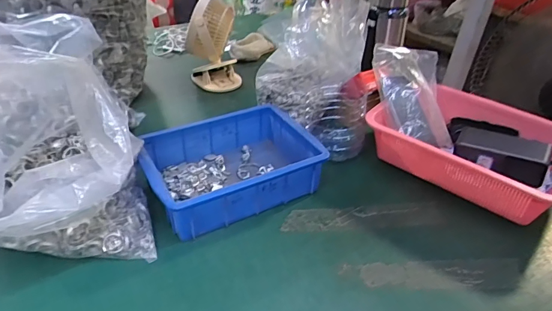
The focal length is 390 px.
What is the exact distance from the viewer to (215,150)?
0.656 meters

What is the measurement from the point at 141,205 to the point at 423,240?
389 millimetres

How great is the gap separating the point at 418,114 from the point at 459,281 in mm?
267

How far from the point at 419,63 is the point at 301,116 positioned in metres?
0.234

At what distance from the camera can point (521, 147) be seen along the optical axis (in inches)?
24.23

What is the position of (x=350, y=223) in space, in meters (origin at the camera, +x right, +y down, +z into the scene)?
(0.104, 0.095, 0.551)

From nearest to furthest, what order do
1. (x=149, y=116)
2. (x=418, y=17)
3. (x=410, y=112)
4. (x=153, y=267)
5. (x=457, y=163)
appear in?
(x=153, y=267) → (x=457, y=163) → (x=410, y=112) → (x=149, y=116) → (x=418, y=17)

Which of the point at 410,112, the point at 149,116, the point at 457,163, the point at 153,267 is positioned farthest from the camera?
the point at 149,116

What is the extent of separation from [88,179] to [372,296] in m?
0.337

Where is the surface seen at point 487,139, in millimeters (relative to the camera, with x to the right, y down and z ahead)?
(361, -27, 668)

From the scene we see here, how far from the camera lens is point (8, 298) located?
438mm

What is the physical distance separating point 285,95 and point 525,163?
1.268 feet

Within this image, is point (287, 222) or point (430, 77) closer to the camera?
point (287, 222)

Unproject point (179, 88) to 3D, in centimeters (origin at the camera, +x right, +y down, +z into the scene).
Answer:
(-22.3, -15.5, 90.6)

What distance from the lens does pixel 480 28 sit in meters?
0.641

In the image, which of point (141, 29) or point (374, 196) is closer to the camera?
point (374, 196)

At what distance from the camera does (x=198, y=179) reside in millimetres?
601

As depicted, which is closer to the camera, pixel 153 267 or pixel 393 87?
pixel 153 267

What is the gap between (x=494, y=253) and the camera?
50.8 centimetres

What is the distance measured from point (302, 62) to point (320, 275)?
43.0 centimetres

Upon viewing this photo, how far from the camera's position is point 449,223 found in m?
0.565

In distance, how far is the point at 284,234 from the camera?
20.87 inches

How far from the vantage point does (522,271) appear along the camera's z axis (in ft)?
1.622
